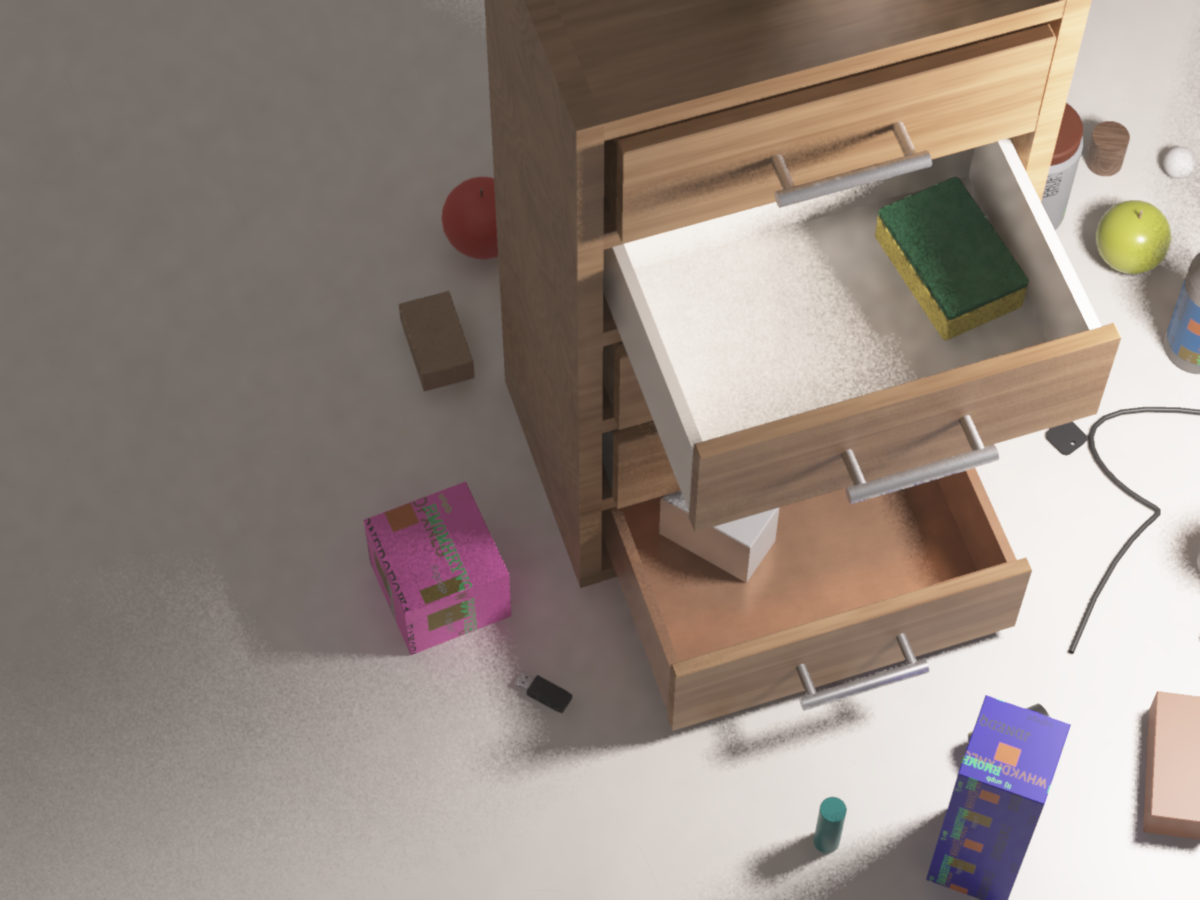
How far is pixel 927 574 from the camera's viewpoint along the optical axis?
7.280 ft

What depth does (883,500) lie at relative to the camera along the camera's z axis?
2251mm

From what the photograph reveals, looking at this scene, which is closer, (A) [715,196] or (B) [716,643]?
(A) [715,196]

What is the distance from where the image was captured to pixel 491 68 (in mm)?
1935

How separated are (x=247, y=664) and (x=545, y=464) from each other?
0.940 ft

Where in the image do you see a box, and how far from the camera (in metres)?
(438,567), 2.157 metres

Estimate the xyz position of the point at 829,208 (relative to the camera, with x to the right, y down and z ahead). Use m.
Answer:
(0.161, -0.169, 1.939)

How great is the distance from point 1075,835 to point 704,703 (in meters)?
0.304

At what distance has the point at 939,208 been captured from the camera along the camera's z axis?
1.909m

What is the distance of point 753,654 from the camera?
207.6 centimetres

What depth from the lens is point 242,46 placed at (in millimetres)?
2499

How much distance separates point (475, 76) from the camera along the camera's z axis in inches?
97.77

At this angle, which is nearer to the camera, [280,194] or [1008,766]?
[1008,766]

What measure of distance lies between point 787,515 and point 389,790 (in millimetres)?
392

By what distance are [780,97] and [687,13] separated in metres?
0.079

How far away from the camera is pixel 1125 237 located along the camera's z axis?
2.338 metres

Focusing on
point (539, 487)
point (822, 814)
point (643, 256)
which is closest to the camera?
point (643, 256)

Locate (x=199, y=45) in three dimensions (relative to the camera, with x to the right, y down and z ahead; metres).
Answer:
(-0.362, -0.365, 2.499)
